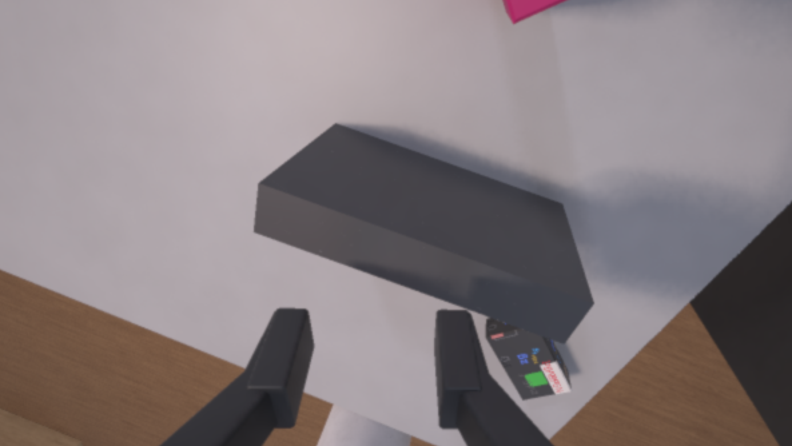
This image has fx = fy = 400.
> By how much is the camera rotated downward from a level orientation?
58 deg
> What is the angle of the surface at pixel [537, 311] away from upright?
90 deg
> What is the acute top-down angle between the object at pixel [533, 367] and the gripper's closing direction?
60 deg
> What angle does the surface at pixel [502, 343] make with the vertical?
90 deg
